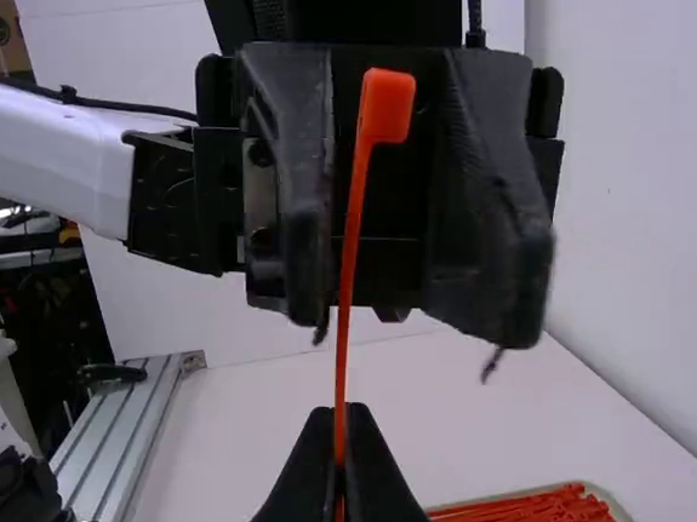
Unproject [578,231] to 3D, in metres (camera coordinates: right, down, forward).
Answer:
(0.369, -0.047, 0.764)

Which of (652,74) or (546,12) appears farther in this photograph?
(546,12)

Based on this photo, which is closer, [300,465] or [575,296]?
[300,465]

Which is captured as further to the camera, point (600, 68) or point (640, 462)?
point (600, 68)

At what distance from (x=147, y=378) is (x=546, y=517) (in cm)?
61.5

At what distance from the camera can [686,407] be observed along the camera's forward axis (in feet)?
1.94

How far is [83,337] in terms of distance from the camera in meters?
1.65

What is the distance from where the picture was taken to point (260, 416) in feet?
2.34

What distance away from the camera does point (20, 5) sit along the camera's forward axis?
66.2cm

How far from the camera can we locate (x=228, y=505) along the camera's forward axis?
0.56 m

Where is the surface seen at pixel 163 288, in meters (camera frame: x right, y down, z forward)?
(-0.321, 0.048, 0.815)

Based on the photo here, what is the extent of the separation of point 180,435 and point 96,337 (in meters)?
1.14

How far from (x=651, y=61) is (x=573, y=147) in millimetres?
183

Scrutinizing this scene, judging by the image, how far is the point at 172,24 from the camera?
2.281 ft

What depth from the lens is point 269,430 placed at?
67.9 centimetres

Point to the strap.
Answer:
[346, 325]

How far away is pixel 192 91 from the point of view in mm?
726

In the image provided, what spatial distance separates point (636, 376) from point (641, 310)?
3.87 inches
